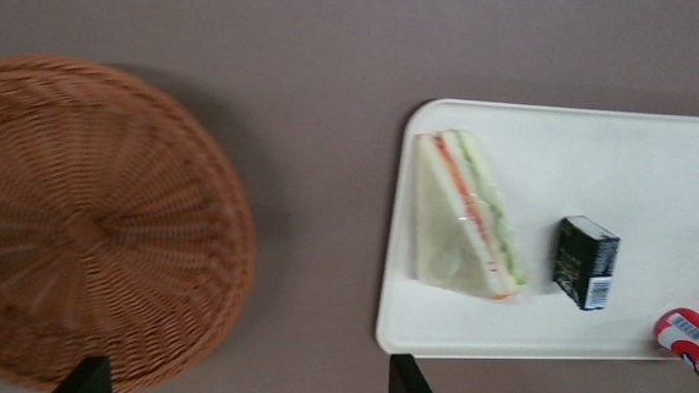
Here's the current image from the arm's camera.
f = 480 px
### How far into the scene is the sandwich, counting from the camera? Answer in a sentence.
I'd say 44.3 cm.

### What's the span of the small black box along its longest direction? Answer in a sentence.
It measures roughly 8.0 cm.

### Can you tell how far the small black box is from the camera? Answer in a sentence.
The camera is 43.2 cm from the small black box.

